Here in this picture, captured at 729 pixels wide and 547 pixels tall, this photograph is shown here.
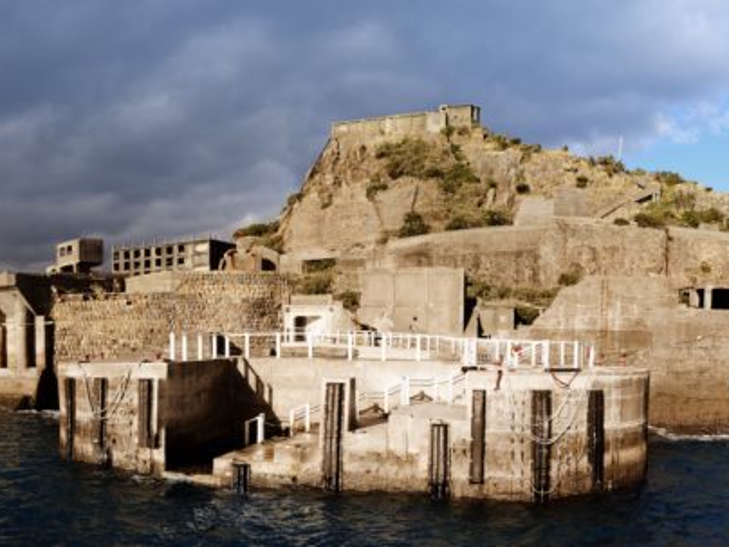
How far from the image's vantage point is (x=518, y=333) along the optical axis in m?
44.0

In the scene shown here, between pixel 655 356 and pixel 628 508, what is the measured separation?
57.4 feet

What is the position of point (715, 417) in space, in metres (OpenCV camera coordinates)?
(15.21, 6.35, 41.63)

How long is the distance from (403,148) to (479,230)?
2051cm

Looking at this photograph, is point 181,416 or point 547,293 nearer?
point 181,416

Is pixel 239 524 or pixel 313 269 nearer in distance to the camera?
pixel 239 524

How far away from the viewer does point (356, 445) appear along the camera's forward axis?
27.2 meters

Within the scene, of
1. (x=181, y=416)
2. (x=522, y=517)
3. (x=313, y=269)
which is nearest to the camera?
(x=522, y=517)

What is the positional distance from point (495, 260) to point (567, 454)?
35.1 metres

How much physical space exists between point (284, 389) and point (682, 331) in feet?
59.3

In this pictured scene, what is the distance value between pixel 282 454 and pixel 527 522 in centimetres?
791

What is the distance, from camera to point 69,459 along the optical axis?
112ft

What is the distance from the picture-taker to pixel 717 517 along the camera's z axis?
25180mm

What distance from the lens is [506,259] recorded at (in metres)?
59.3

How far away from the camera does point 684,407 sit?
4142 cm

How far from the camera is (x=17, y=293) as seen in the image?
2268 inches

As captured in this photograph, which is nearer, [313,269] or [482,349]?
[482,349]

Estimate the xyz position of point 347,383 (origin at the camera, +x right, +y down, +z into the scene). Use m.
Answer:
(-0.40, 3.00, 27.85)

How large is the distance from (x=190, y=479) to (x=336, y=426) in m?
4.88

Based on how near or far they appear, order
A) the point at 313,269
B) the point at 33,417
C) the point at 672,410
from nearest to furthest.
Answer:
the point at 672,410, the point at 33,417, the point at 313,269

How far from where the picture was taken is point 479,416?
981 inches

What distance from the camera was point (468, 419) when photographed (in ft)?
82.9

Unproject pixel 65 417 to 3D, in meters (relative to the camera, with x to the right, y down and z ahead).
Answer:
(-9.11, 4.52, 33.78)
